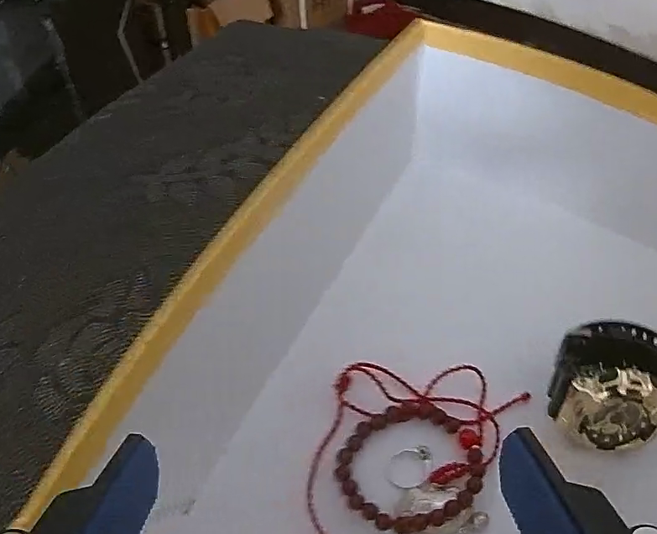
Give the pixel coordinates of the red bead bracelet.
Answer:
[409,471]

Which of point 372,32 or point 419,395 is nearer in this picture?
point 419,395

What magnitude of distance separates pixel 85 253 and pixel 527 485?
29.8 cm

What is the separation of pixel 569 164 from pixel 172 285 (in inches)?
9.84

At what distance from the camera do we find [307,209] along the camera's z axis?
0.218 meters

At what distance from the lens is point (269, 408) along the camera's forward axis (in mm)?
238

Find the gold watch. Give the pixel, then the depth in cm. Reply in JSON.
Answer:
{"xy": [615, 395], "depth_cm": 19.5}

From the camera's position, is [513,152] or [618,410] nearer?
[618,410]

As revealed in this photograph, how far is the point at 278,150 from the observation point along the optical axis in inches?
14.43

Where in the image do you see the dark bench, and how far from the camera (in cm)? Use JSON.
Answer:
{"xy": [52, 295], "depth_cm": 28.8}

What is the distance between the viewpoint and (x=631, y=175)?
270mm

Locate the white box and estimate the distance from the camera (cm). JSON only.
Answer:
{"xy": [489, 261], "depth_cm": 29.2}

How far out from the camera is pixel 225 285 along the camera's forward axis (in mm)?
174

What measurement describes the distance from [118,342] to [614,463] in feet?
0.883

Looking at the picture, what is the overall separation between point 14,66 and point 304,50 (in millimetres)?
773

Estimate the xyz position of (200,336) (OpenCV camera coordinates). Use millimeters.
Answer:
(-43, 23, 169)

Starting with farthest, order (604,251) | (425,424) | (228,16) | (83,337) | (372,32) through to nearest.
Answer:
(372,32) > (228,16) > (604,251) > (83,337) > (425,424)

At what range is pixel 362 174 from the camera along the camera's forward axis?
0.268 metres

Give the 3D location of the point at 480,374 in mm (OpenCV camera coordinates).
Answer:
(75, 53, 244)

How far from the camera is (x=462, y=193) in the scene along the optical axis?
0.329 metres

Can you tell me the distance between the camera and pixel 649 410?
19.1 cm
